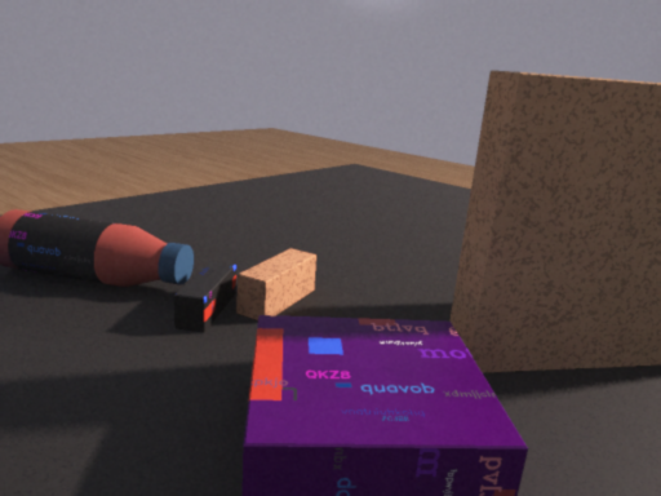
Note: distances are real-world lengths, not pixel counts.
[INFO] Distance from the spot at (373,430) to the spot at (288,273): 19.1 cm
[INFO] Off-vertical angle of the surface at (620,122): 0°
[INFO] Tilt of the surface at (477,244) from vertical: 0°
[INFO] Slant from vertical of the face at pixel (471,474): 0°
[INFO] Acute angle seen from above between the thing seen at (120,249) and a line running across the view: 13°
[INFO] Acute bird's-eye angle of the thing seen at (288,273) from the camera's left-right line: 62°
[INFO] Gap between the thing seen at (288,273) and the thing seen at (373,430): 6.9 cm
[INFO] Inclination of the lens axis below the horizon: 19°
